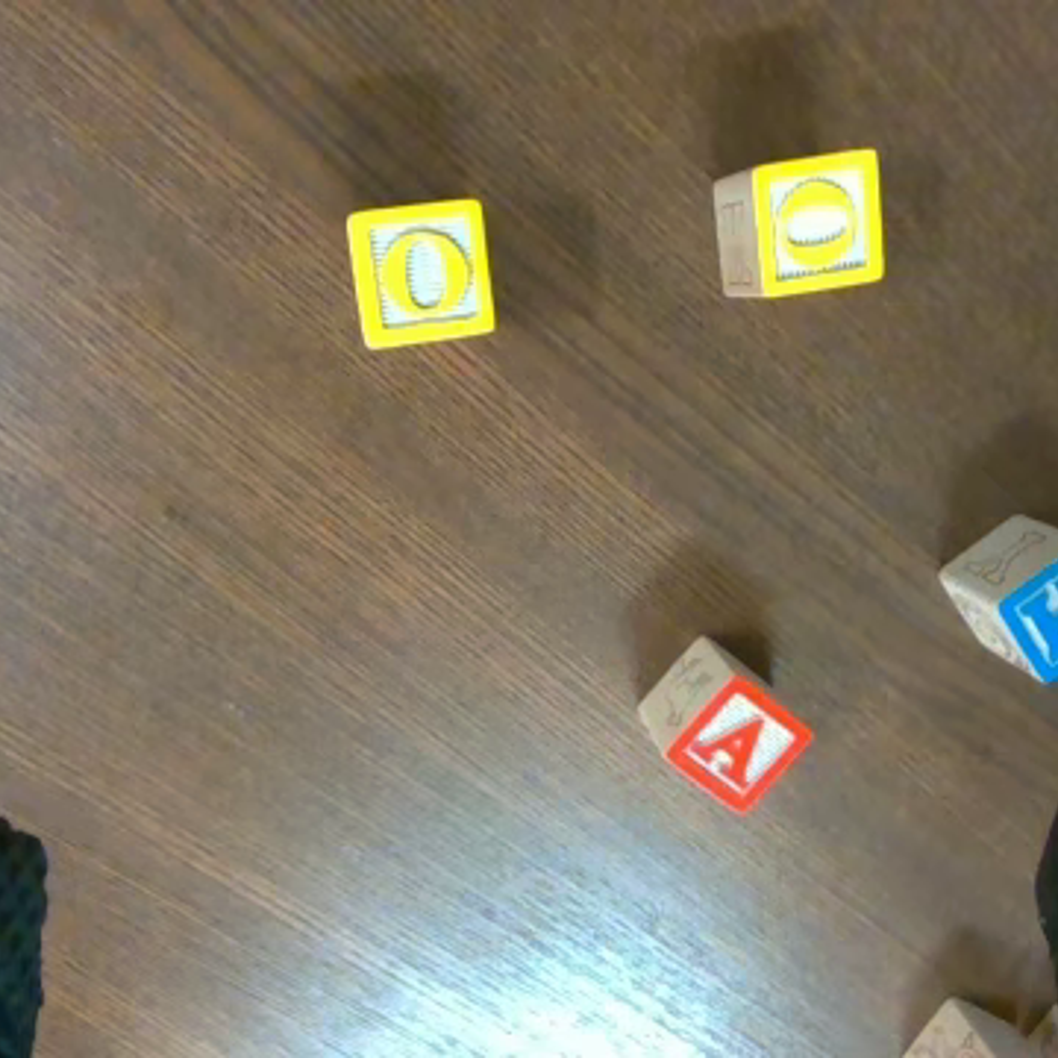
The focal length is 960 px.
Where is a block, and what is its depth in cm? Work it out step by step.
Location: (794, 207)
Edge pixels: (794, 159), (806, 291)
Size in the image = √((806 − 794)² + (291 − 159)²) = 133 px
Physical size ≈ 3.0 cm
Depth = focal length × physical size ÷ size in the image = 960 × 3.0 ÷ 133 = 21.7 cm
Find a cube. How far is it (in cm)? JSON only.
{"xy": [1030, 586], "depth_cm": 25.0}
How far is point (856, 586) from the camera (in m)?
0.28
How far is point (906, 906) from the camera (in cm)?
30.6
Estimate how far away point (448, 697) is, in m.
0.27
